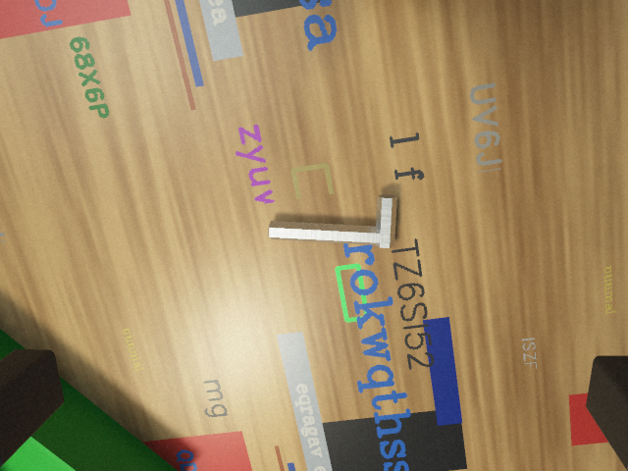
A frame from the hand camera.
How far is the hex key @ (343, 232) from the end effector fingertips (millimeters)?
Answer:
94 mm
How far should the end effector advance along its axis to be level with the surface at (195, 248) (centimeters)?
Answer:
10.3 cm
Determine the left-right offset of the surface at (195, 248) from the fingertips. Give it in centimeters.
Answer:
left 6.4 cm
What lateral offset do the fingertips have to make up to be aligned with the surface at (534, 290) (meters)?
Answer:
right 0.075 m
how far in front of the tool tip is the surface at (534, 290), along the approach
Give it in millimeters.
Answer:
97 mm
